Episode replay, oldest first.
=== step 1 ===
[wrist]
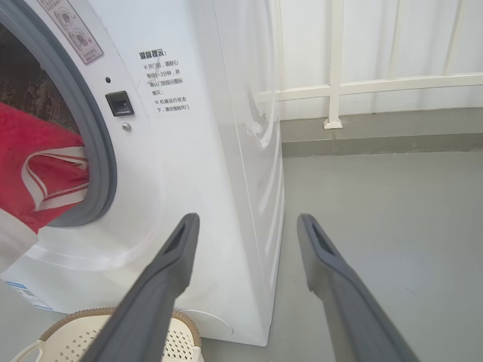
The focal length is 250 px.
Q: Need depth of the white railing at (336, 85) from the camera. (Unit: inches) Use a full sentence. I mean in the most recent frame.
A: The distance between the lens and the white railing at (336, 85) is 34.5 inches.
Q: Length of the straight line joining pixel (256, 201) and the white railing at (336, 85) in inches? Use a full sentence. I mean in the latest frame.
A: The straight-line distance between pixel (256, 201) and the white railing at (336, 85) is 28.7 inches.
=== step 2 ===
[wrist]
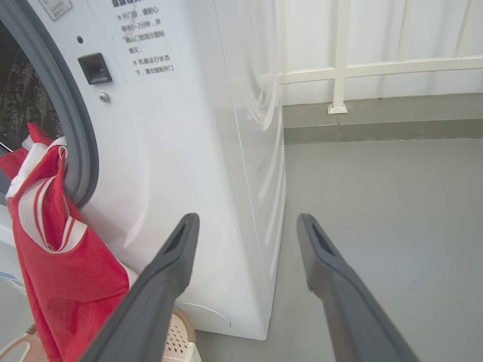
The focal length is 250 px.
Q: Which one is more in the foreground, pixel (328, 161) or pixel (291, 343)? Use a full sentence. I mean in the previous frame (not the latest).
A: Out of pixel (328, 161) and pixel (291, 343), closest to the camera is pixel (291, 343).
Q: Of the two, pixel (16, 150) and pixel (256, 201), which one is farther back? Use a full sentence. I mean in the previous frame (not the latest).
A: Seen from the camera, of pixel (16, 150) and pixel (256, 201) the further one is pixel (256, 201).
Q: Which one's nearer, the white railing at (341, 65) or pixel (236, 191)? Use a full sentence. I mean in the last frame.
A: Comparing the white railing at (341, 65) and pixel (236, 191), the smaller distance from the camera belongs to pixel (236, 191).
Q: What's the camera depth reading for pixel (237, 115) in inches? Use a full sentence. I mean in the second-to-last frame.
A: The image puts pixel (237, 115) at a depth of 9.8 inches.
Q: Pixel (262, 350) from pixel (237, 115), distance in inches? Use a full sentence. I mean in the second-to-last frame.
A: In the real scene, pixel (262, 350) and pixel (237, 115) are separated by 16.3 inches, point to point.
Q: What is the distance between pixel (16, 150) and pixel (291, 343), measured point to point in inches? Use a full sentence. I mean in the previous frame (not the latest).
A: Going straight from pixel (16, 150) to pixel (291, 343) covers 19.2 inches.
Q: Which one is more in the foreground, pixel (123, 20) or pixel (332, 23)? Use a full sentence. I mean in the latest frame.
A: Of the two, pixel (123, 20) and pixel (332, 23), the one nearest the camera is pixel (123, 20).
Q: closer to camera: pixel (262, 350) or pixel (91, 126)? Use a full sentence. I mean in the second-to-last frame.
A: For pixel (262, 350) versus pixel (91, 126), closer to the camera is pixel (91, 126).
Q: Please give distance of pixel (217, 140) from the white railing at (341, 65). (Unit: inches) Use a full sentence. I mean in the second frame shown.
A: A string stretched from pixel (217, 140) to the white railing at (341, 65) would measure 32.2 inches.
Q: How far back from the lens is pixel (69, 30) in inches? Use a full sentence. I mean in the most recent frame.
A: Looking through the camera, pixel (69, 30) is about 6.9 inches away.
